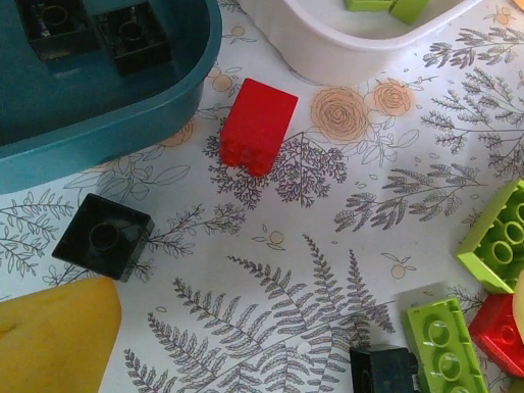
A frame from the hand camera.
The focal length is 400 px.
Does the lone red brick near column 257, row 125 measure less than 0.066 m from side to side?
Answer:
Yep
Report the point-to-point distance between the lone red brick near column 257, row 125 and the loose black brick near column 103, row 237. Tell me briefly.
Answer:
Somewhere around 0.091 m.
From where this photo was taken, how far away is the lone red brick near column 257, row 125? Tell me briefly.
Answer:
About 0.211 m.
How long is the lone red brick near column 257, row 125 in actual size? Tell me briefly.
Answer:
Roughly 0.046 m.
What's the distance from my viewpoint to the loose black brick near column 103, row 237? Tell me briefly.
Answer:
0.183 m from the camera.
